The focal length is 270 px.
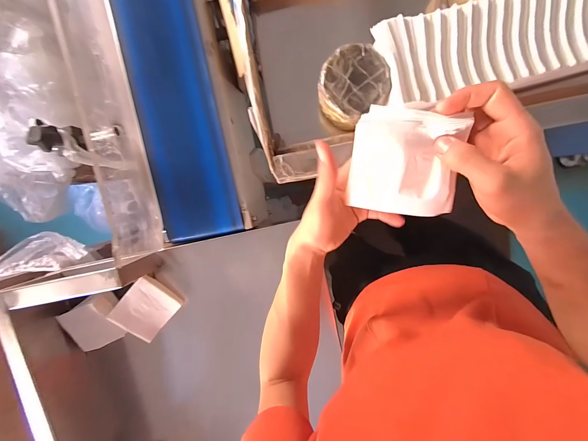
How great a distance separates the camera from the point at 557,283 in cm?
26.0

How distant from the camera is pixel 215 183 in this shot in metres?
0.48

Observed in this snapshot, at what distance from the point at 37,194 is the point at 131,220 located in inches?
20.37

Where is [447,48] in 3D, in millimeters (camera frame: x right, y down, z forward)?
(171, -192, 306)

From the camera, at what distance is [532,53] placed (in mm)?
299

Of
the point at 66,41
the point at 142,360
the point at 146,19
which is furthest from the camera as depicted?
the point at 142,360

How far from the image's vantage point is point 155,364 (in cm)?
67.1

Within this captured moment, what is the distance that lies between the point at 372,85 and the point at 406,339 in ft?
0.94

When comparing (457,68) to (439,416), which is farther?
(457,68)

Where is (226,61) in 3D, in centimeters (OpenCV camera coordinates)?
(-12.6, -29.7, 51.3)

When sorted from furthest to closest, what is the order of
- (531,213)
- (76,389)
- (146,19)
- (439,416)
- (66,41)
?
(76,389) > (146,19) > (66,41) > (531,213) > (439,416)

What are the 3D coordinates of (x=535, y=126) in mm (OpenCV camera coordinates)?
(187, -73, 212)

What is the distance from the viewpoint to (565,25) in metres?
0.29

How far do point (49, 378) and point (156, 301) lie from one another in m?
0.22

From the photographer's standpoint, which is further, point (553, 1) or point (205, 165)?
point (205, 165)

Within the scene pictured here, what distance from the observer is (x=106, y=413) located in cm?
56.3

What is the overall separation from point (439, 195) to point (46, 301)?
0.64 m

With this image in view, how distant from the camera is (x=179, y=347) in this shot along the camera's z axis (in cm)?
71.4

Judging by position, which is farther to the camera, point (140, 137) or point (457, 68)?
point (140, 137)

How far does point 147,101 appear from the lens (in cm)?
47.4

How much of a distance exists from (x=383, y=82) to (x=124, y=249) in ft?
1.39

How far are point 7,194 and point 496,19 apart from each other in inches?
41.50

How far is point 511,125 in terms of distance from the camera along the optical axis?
0.22m
